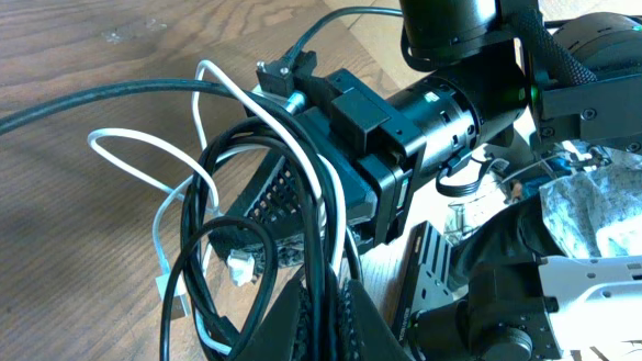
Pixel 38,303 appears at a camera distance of 0.220 metres.
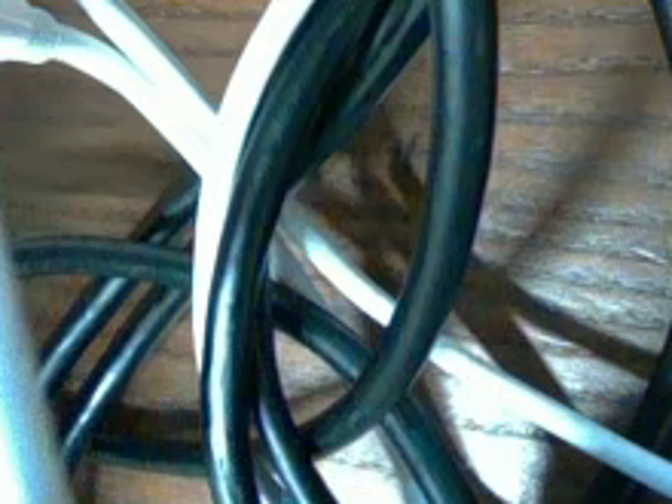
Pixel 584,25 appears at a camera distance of 0.104 metres.
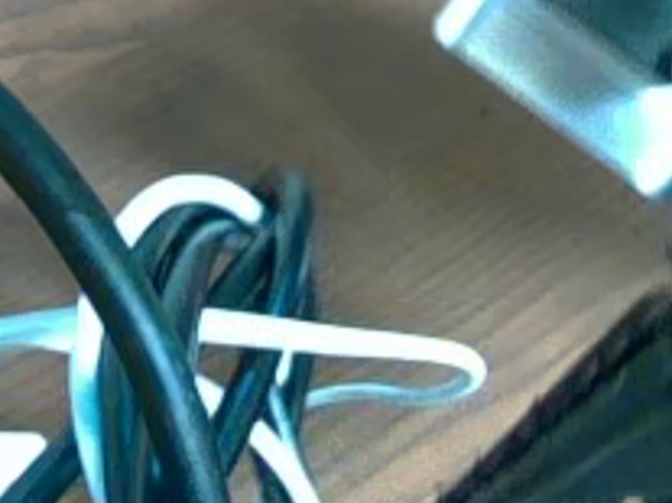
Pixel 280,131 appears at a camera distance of 0.364 metres.
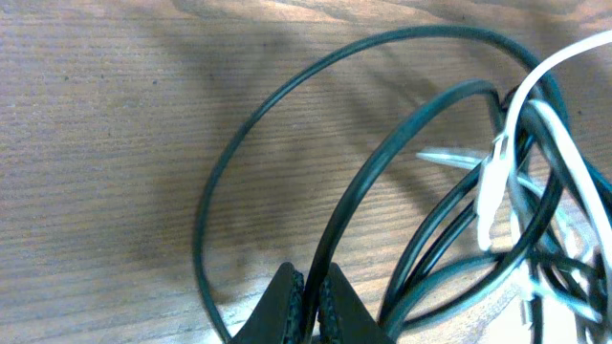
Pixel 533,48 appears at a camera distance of 0.260 metres.
